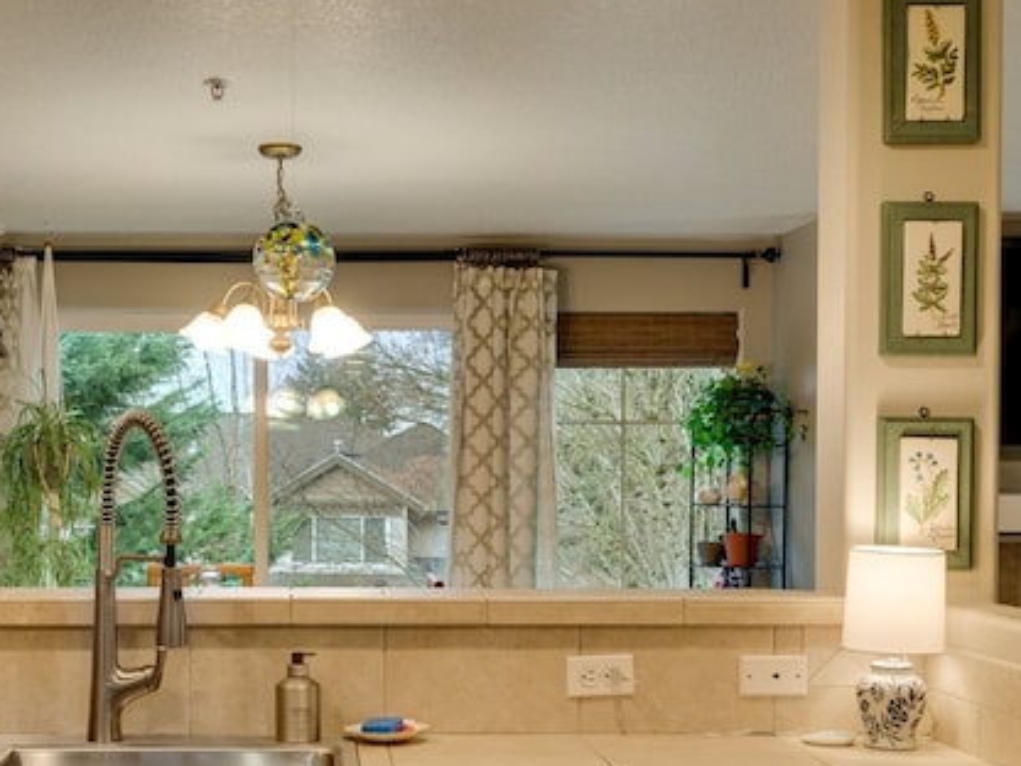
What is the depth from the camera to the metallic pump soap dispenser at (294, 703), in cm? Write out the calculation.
Edge pixels: (297, 651), (297, 743)
True span across the view ≈ 15.3 cm
Apparent span = 743 − 651 = 92 px
Focal length ≈ 1320 px
Depth = focal length × true span / apparent span = 1320 × 15.3 / 92 = 219.5 cm
